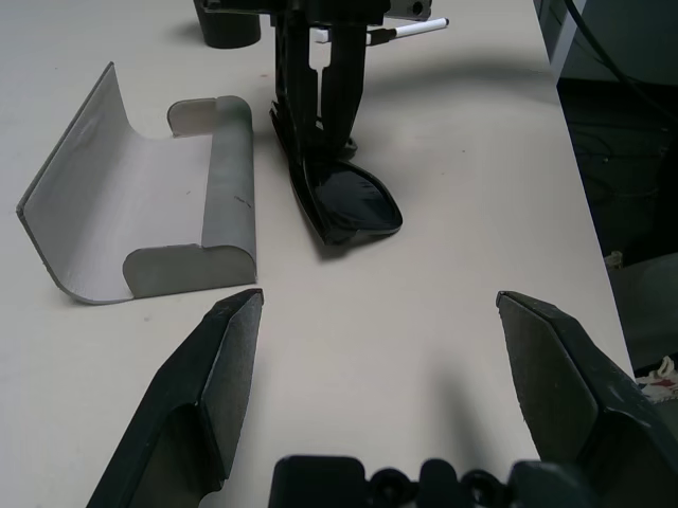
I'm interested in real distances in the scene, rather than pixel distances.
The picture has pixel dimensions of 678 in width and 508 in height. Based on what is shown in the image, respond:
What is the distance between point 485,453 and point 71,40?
57.0 centimetres

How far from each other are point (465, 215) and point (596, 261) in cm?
6.5

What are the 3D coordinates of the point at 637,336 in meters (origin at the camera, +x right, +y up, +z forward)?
(0.251, -0.068, 0.348)

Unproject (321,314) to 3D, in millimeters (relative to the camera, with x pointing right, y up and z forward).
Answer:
(-8, -25, 178)

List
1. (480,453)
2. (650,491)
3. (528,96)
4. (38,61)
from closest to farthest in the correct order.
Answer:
(650,491) → (480,453) → (528,96) → (38,61)

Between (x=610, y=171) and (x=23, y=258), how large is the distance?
169.2cm

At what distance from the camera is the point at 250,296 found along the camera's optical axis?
11.3 centimetres

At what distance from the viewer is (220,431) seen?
0.082 m

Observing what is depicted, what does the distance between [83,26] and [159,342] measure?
0.511 meters

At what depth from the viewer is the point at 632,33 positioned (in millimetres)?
1646

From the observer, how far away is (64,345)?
17.1cm

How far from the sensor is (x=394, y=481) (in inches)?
2.40

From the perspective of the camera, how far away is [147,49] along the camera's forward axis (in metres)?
0.431

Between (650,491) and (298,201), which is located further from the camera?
(298,201)

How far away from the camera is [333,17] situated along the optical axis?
0.627 ft

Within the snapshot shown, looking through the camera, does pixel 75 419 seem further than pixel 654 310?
No

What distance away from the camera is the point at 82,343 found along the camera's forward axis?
0.562 feet

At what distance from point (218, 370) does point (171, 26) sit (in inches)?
20.84

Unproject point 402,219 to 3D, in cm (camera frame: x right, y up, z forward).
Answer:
(3.1, 1.9, 21.5)

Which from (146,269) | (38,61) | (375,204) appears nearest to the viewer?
(146,269)

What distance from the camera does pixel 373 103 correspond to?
32.3cm

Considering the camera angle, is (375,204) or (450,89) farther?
(450,89)
